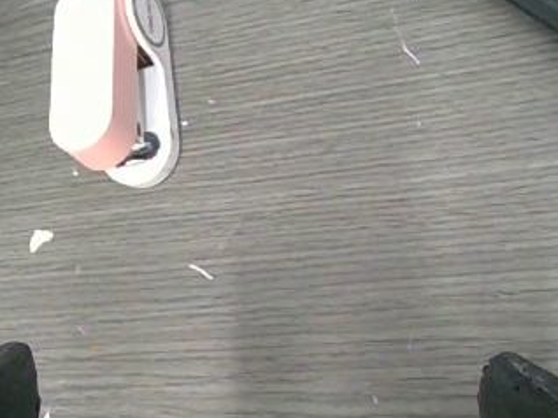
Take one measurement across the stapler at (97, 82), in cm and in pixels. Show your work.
True size ≈ 4.1 cm
Endpoints: (51, 82), (174, 82)
Size in pixels = 174 - 51 = 123 px
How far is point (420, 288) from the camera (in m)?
0.225
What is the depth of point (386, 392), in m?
0.226
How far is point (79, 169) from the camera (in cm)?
26.9
